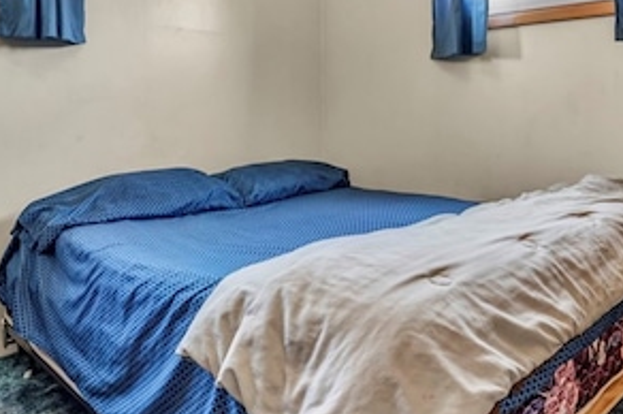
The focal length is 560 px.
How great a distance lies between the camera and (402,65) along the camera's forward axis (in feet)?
9.96

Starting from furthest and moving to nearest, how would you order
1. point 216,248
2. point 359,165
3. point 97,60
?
point 359,165 → point 97,60 → point 216,248

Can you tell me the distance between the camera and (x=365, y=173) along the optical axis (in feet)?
11.0

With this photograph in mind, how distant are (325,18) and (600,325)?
261 centimetres

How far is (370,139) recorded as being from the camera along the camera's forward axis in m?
3.29

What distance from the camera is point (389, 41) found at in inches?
122

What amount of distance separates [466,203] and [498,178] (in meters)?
0.35

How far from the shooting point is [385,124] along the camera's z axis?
3191 mm

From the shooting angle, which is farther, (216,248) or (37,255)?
(37,255)

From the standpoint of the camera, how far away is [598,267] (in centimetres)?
134

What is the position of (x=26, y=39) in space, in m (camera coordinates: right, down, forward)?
(-1.18, -0.73, 2.49)

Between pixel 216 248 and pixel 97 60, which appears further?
pixel 97 60

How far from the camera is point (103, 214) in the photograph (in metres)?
2.31

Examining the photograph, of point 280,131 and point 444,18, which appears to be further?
point 280,131

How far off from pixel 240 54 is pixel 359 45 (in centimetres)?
70

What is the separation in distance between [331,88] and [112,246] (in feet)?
6.32

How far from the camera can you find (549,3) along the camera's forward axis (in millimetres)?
2372

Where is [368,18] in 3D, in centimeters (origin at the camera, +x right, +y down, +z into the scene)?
(34, -113, 319)

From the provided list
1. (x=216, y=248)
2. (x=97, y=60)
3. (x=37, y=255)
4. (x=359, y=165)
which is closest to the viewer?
(x=216, y=248)

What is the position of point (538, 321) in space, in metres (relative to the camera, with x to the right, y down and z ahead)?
(0.47, 0.23, 1.14)

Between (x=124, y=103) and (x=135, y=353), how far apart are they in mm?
1522

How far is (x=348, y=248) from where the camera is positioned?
1.31m

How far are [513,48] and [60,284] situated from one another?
2.10m
